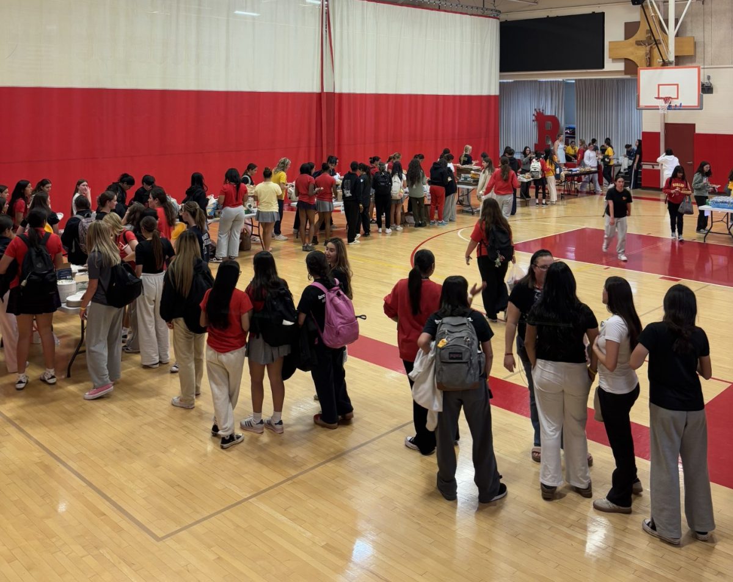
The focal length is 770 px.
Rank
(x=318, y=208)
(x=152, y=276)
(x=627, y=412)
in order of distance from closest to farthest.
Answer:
(x=627, y=412), (x=152, y=276), (x=318, y=208)

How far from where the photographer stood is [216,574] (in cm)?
445

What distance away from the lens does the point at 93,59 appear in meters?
14.9

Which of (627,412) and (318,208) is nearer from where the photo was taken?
(627,412)

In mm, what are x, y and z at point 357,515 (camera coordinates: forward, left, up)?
(5098, 59, -1484)

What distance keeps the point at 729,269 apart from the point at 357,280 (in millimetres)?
5911

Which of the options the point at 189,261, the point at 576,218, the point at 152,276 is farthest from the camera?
the point at 576,218

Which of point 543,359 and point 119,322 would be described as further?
point 119,322

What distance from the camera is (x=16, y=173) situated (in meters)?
14.2

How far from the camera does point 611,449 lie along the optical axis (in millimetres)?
5445

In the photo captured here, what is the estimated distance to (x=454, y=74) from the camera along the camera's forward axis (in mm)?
22922

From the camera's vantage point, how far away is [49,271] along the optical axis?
6.94 metres

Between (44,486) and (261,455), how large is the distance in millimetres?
1567

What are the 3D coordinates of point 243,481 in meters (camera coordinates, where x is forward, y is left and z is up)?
(5.55, 0.89, -1.37)

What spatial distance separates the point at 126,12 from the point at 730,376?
13.0 metres

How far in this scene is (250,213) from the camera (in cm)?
1349

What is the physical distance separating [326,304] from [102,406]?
253 centimetres

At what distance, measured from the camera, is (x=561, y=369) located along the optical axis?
15.9ft

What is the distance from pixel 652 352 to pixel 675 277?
7.85m

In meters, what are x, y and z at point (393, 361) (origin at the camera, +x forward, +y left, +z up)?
(8.12, -0.29, -0.75)

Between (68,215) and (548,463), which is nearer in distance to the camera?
(548,463)

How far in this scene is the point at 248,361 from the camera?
612 cm

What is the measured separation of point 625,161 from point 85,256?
1851 cm
